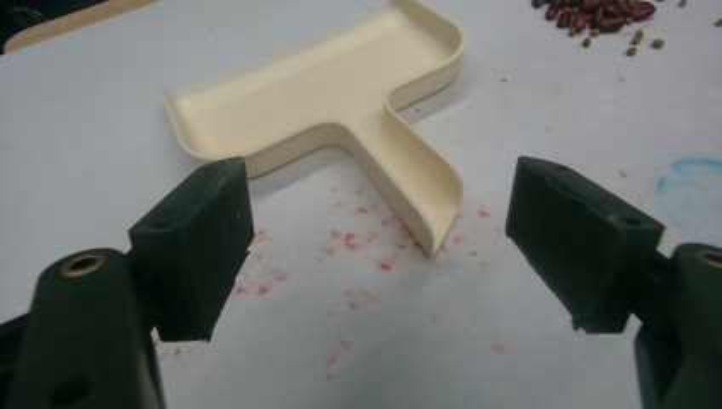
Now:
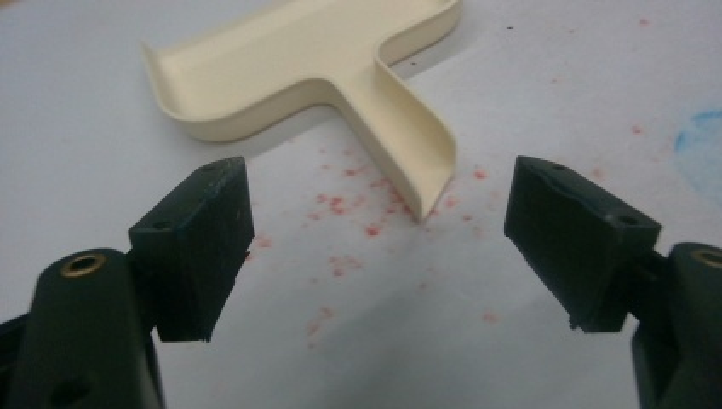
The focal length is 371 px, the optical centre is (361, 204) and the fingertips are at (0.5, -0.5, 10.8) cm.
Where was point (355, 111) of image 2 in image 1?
[366, 151]
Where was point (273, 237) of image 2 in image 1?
[289, 271]
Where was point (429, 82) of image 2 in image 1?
[433, 127]
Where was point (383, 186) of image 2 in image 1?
[395, 223]
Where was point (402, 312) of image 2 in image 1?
[416, 343]
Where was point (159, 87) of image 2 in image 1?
[178, 127]
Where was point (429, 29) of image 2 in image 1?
[433, 80]
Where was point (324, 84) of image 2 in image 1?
[336, 127]
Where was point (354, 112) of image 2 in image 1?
[365, 152]
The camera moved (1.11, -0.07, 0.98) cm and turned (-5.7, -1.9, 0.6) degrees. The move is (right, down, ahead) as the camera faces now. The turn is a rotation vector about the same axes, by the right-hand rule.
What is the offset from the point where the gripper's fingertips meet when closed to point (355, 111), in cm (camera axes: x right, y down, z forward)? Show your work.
In image 1: (366, 151)
Lens distortion: small
Without the rotation = (366, 151) rotated by (5.7, 1.9, -0.6) degrees = (378, 112)
Disparity in x = 378 - 355 = 23 px
Pixels from centre = 378 - 361 = 17 px
Depth = (focal length * move right - pixels from centre * move ahead) / disparity = (371 * 1.11 - 17 * 0.98) / 23 = (411.81 - 16.66) / 23 = 395.15 / 23 = 17.2 cm
Right of the camera = (x - centre x) * depth / focal length = (355 - 361) * 17.2 / 371 = -0.3 cm
Down from the camera = (y - centre y) * depth / focal length = (111 - 204) * 17.2 / 371 = -4.3 cm
Offset = (right, down, depth) - fingertips = (-0.3, -4.3, 17.2) - (0.5, -0.5, 10.8) = (-0.8, -3.8, 6.4) cm
Would closing now pinch that exact spot? no
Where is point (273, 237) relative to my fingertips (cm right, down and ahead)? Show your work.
In image 1: (289, 271)
Lens distortion: small
Without the rotation = (289, 271) rotated by (5.7, 1.9, -0.6) degrees = (303, 234)
Disparity in x = 303 - 273 = 30 px
Pixels from centre = 303 - 361 = -58 px
Depth = (focal length * move right - pixels from centre * move ahead) / disparity = (371 * 1.11 - (-58) * 0.98) / 30 = (411.81 - (-56.84)) / 30 = 468.65 / 30 = 15.6 cm
Right of the camera = (x - centre x) * depth / focal length = (273 - 361) * 15.6 / 371 = -3.7 cm
Down from the camera = (y - centre y) * depth / focal length = (237 - 204) * 15.6 / 371 = 1.4 cm
Offset = (right, down, depth) - fingertips = (-3.7, 1.4, 15.6) - (0.5, -0.5, 10.8) = (-4.2, 1.9, 4.8) cm
Would closing now pinch that exact spot? no
